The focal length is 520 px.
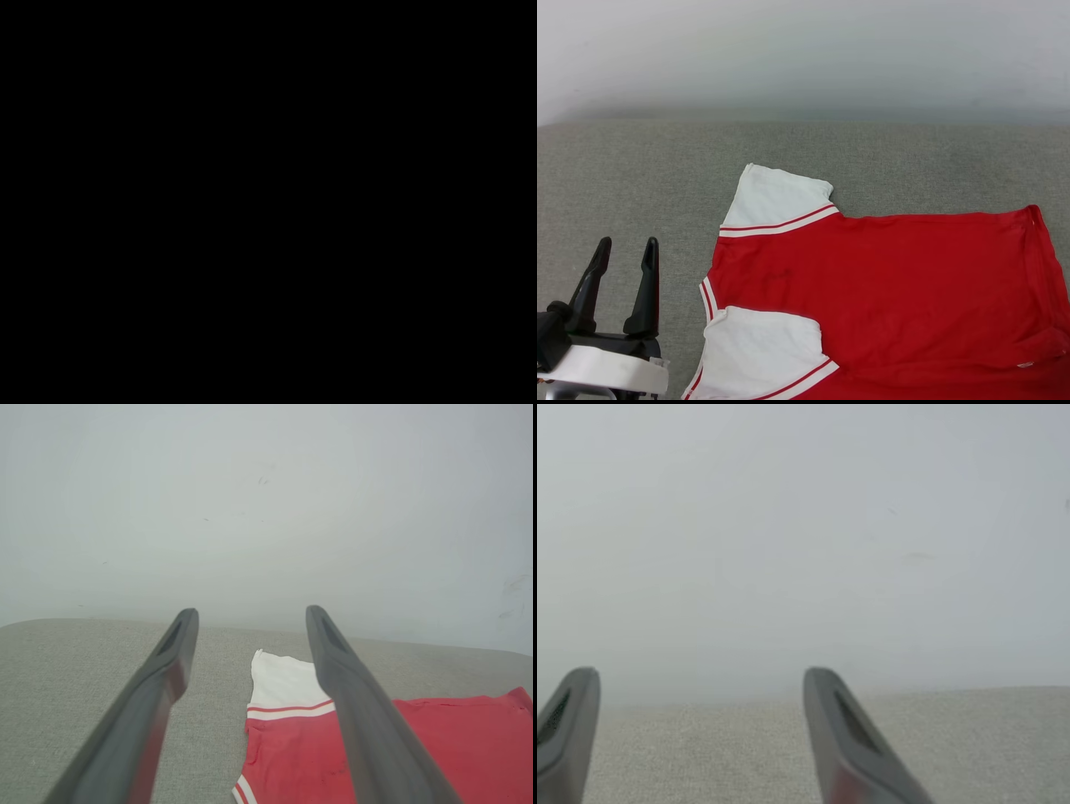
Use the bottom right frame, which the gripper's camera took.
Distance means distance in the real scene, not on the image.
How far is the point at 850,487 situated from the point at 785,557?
98mm

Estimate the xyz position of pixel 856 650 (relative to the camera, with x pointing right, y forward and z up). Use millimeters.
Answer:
(61, 652, -57)

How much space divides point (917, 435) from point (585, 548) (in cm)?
36.7

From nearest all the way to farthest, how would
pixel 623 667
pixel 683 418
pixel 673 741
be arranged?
1. pixel 673 741
2. pixel 683 418
3. pixel 623 667

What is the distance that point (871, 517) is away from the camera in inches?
23.12

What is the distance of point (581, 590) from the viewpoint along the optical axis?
23.05 inches

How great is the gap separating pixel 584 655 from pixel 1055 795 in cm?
50.9

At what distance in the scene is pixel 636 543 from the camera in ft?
1.872

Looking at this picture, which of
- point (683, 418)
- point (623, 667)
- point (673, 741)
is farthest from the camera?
point (623, 667)

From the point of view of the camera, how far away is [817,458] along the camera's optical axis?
0.557 m

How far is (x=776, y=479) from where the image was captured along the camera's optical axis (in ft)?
1.836

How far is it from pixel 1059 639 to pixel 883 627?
0.202 metres

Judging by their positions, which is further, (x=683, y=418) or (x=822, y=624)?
(x=822, y=624)

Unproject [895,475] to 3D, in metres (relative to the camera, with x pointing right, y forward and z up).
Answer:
(0.089, 0.573, 0.129)

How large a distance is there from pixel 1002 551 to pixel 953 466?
0.366 ft

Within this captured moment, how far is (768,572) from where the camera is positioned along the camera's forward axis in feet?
1.970

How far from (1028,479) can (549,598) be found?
0.536m

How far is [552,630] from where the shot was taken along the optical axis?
1.975 feet

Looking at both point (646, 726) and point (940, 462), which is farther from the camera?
point (940, 462)

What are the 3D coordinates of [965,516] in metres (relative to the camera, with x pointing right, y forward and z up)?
(0.164, 0.597, 0.090)

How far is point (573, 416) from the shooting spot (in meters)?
0.513

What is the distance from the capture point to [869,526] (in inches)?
23.26
